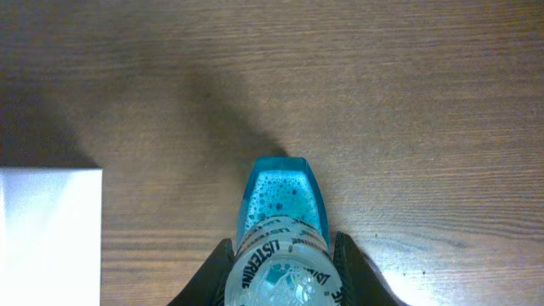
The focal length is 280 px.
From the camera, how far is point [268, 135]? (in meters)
Roughly 0.25 meters from the viewpoint.
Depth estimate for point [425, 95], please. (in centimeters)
Approximately 25 centimeters.
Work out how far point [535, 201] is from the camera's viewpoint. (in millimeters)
Depth: 247 millimeters.
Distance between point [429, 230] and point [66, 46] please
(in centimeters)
About 37 centimeters, straight-line.
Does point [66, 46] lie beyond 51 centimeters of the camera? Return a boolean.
False
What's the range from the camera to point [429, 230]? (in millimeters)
The camera is 245 millimeters from point [429, 230].
